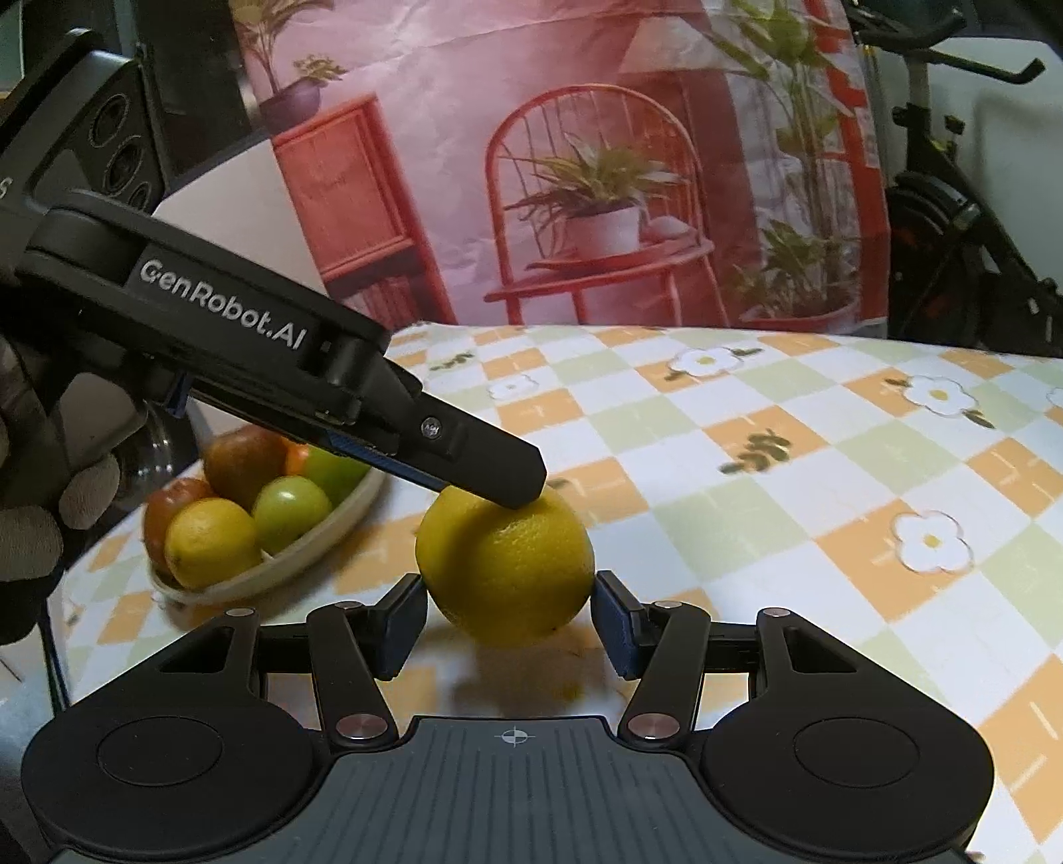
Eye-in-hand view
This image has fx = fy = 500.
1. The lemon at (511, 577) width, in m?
0.048
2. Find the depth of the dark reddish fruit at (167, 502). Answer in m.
0.264
